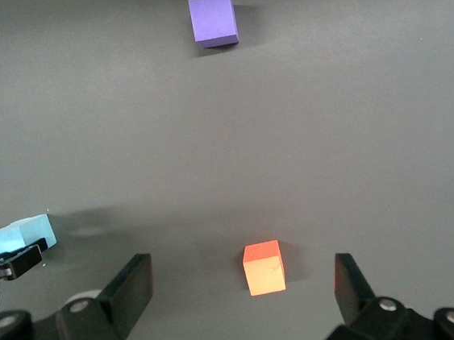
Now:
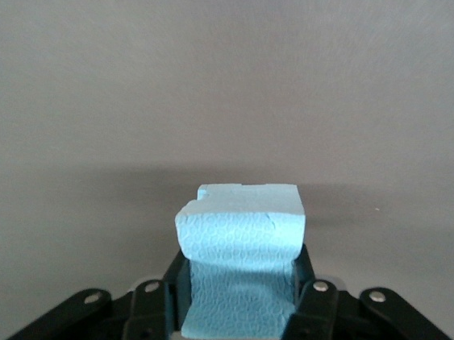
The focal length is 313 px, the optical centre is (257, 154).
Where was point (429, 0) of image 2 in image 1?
[288, 56]
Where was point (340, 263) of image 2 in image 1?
[276, 187]
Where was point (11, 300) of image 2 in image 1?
[114, 238]
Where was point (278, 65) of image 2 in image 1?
[227, 97]
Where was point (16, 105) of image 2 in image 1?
[106, 136]
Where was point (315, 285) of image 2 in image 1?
on the gripper
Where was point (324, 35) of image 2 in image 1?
[245, 79]
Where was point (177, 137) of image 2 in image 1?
[186, 138]
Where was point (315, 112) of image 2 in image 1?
[248, 115]
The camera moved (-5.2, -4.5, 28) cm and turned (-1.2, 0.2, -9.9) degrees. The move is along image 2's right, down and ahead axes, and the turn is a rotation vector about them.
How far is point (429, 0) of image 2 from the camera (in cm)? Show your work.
In image 1: (288, 56)
Lens distortion: small
Corrected for the turn = (288, 56) rotated by (1.2, -0.2, 9.9) degrees = (304, 56)
Disparity in x = 304 - 429 = -125 px
Pixels from centre = 304 - 257 = 47 px
Depth = (focal length * move right - pixels from centre * move ahead) / disparity = (313 * (-5.2) - 47 * 28) / (-125) = (-1627.6 - 1316) / (-125) = -2943.6 / (-125) = 23.5 cm
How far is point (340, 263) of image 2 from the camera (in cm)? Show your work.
In image 1: (276, 187)
Lens distortion: small
Corrected for the turn = (276, 187) rotated by (1.2, -0.2, 9.9) degrees = (269, 183)
Disparity in y = 183 - 263 = -80 px
Pixels from centre = 183 - 154 = 29 px
Depth = (focal length * move down - pixels from centre * move ahead) / disparity = (313 * (-4.5) - 29 * 28) / (-80) = (-1408.5 - 812) / (-80) = -2220.5 / (-80) = 27.8 cm
